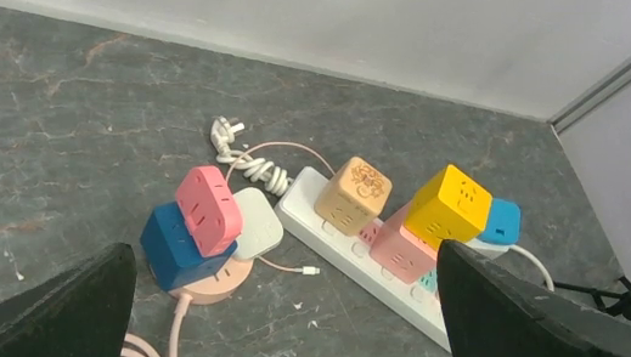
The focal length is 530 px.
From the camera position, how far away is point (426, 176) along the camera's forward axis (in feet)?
2.49

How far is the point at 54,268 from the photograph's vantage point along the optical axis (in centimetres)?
45.7

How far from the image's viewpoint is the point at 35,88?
0.54m

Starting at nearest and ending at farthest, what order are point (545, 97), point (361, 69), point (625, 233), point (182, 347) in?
1. point (182, 347)
2. point (361, 69)
3. point (625, 233)
4. point (545, 97)

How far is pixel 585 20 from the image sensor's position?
32.30 inches

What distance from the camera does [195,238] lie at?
42.6cm

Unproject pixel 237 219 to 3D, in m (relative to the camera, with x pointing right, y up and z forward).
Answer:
(-0.061, -0.032, 0.403)

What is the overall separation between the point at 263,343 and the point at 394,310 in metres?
0.17

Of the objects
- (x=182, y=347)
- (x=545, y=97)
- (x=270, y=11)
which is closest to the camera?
(x=182, y=347)

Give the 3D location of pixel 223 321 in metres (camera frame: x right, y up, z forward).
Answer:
(-0.090, -0.139, 0.505)

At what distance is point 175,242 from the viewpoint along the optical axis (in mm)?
428

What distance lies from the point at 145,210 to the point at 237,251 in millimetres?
109

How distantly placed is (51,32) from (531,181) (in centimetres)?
73.7

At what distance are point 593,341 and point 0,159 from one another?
0.53 meters

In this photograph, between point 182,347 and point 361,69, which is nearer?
point 182,347

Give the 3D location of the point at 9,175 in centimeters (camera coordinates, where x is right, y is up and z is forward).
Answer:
(-29.0, 0.3, 48.2)

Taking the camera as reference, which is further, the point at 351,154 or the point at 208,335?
the point at 351,154

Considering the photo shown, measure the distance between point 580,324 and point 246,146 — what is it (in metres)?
0.56

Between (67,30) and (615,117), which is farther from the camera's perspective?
(615,117)

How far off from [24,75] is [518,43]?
2.291 feet

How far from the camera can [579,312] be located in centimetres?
9.6

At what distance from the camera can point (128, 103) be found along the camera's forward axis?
58.8 centimetres

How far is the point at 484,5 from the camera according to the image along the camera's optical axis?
0.76 metres
